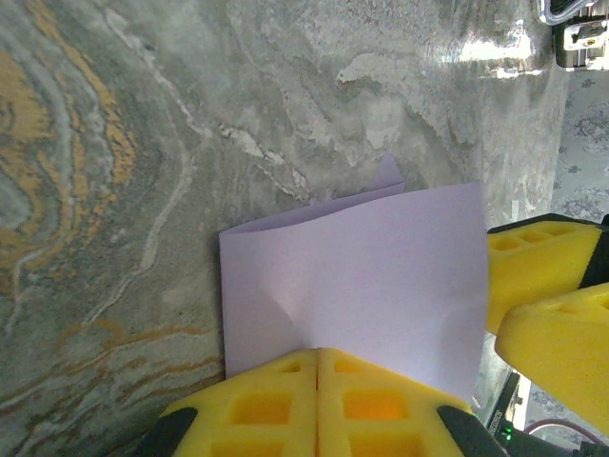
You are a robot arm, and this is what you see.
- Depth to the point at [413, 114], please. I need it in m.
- 0.128m
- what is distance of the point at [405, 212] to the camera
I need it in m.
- 0.116m
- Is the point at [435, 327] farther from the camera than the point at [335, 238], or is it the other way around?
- the point at [435, 327]
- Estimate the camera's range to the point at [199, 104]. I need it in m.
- 0.064m
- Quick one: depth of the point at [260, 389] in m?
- 0.071m
